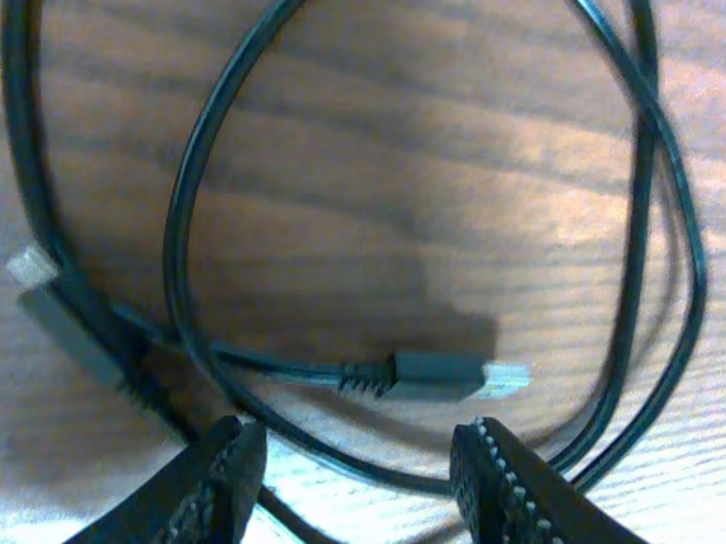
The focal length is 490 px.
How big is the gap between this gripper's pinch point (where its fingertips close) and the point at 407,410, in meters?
0.025

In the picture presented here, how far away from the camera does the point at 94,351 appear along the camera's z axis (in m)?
0.090

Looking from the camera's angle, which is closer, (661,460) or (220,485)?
(220,485)

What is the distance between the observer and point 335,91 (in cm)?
10.5

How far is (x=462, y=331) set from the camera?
0.392 feet

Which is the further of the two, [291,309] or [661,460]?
[661,460]

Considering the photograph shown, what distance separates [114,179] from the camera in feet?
0.305

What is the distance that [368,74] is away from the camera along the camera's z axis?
10.7 cm

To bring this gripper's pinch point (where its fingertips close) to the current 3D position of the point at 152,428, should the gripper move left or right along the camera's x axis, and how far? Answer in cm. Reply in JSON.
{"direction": "left", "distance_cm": 4.1}

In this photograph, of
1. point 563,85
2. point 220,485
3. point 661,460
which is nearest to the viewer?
point 220,485

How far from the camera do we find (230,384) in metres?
0.102

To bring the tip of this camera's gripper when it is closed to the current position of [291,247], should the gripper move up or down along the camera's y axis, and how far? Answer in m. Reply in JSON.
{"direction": "up", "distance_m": 0.039}

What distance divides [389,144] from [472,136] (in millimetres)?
21

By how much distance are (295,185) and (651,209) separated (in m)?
0.099

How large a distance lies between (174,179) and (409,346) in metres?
0.063

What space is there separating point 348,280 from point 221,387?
35 mm

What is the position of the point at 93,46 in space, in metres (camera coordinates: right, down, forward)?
(-0.050, -0.042, 0.090)

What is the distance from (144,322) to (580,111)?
114 millimetres

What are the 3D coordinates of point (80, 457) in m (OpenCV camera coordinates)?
(-0.055, 0.036, 0.095)

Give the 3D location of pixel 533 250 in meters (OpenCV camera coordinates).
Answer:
(0.043, -0.006, 0.124)

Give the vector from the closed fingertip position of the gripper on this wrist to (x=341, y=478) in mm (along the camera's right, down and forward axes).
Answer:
(-3, 14, 18)

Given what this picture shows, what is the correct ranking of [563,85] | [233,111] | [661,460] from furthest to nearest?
[661,460] → [563,85] → [233,111]

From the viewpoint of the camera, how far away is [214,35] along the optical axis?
3.79 inches

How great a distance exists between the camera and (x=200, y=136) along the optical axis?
3.78 inches

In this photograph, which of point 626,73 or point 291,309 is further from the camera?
point 626,73

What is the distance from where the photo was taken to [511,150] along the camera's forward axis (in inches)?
4.71

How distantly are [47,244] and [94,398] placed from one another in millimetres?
31
